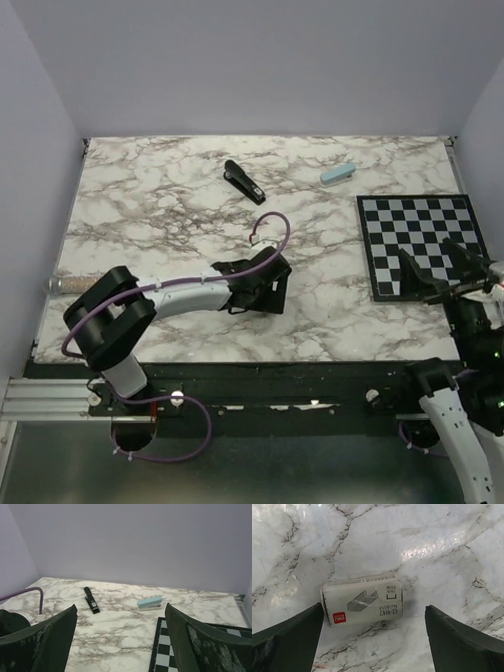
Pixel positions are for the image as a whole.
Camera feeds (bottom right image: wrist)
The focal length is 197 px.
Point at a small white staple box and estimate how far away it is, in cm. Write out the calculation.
Location: (363, 605)
Endpoints: (322, 604), (402, 595)
Span in pixels = √((402 − 322)² + (604 − 595)²) = 81 px
Actual span ≈ 5.6 cm
Distance from the camera = focal length × actual span / span in pixels = 197 × 5.6 / 81 = 13.6 cm
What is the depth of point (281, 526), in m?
0.128
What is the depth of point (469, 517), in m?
0.146
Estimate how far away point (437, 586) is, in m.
0.163
